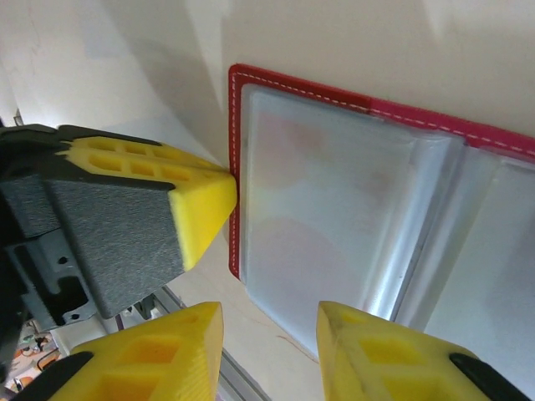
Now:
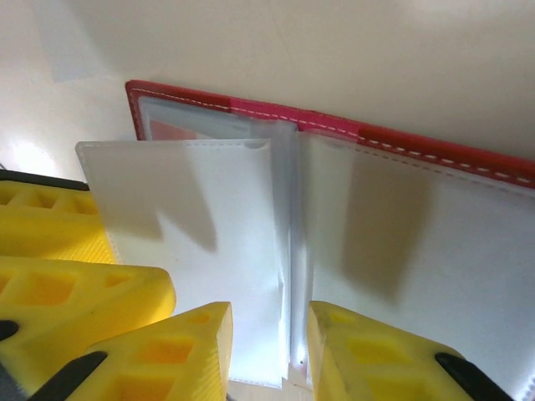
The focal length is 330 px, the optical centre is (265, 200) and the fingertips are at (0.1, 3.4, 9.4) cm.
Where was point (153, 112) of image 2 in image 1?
[262, 103]
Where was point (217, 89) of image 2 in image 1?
[349, 86]
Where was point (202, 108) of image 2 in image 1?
[331, 105]
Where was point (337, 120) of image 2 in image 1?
[527, 140]
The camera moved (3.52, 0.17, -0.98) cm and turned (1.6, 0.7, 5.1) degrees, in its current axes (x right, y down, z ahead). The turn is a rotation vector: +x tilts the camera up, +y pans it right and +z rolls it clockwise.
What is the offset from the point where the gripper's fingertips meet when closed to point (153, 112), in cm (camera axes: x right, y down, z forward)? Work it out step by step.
Match in image 1: (262, 103)
Lens distortion: small
Corrected for the turn = (262, 103) rotated by (-1.6, -0.7, -5.1) degrees = (250, 114)
Parallax in x = 250 - 153 = 97 px
Pixels from centre = 250 - 265 = -15 px
Depth = (focal length * move right - pixels from centre * move ahead) / parallax = (330 * 3.52 - (-15) * (-0.98)) / 97 = (1161.6 - 14.7) / 97 = 1146.9 / 97 = 11.8 cm
Right of the camera = (x - centre x) * depth / focal length = (153 - 265) * 11.8 / 330 = -4.0 cm
Down from the camera = (y - centre y) * depth / focal length = (112 - 200) * 11.8 / 330 = -3.1 cm
Offset = (right, down, depth) - fingertips = (-4.0, -3.1, 11.8) - (0.1, 3.4, 9.4) = (-4.1, -6.5, 2.4) cm
Is that point where the fingertips would close? no
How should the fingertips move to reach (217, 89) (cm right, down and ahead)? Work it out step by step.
Match in image 1: (349, 86)
Lens distortion: small
Corrected for the turn = (349, 86) rotated by (-1.6, -0.7, -5.1) degrees = (334, 90)
Parallax in x = 334 - 217 = 117 px
Pixels from centre = 334 - 265 = 69 px
Depth = (focal length * move right - pixels from centre * move ahead) / parallax = (330 * 3.52 - 69 * (-0.98)) / 117 = (1161.6 - (-67.62)) / 117 = 1229.22 / 117 = 10.5 cm
Right of the camera = (x - centre x) * depth / focal length = (217 - 265) * 10.5 / 330 = -1.5 cm
Down from the camera = (y - centre y) * depth / focal length = (89 - 200) * 10.5 / 330 = -3.5 cm
Offset = (right, down, depth) - fingertips = (-1.5, -3.5, 10.5) - (0.1, 3.4, 9.4) = (-1.6, -6.9, 1.1) cm
Is that point where the fingertips would close? no
